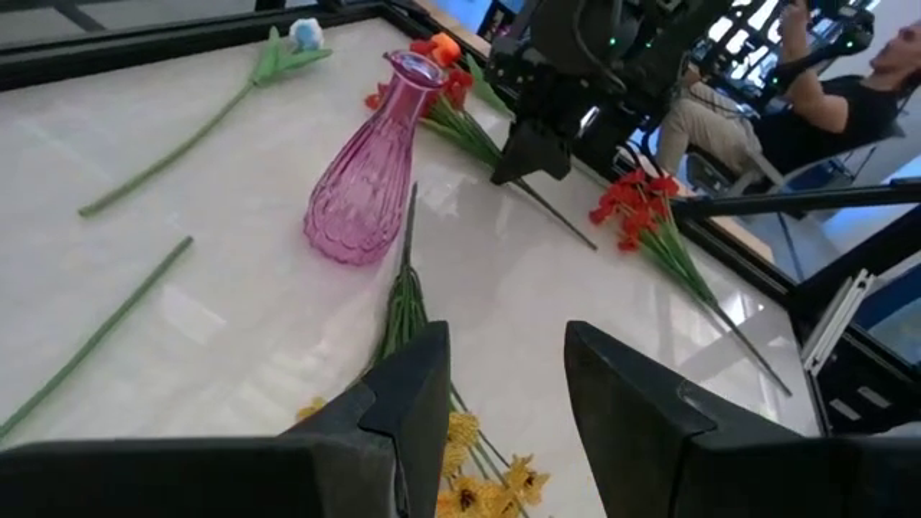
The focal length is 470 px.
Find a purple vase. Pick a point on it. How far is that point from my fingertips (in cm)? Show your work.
Where the fingertips would meet: pixel (507, 345), depth ≈ 11.0 cm
Purple vase: pixel (353, 220), depth ≈ 31.1 cm
Forward = object depth − fingertip depth = 31.1 − 11.0 = 20.1 cm
Right of the fingertips ≈ -8.4 cm
Down from the fingertips ≈ -4.8 cm
Straight-line distance = √(forward² + right² + down²) = √(20.1² + (-8.4)² + (-4.8)²) = 22.3 cm
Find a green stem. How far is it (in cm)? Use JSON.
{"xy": [88, 346], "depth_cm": 22.6}
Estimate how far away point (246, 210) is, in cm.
32.6
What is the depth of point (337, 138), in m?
0.427
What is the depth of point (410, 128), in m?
0.286
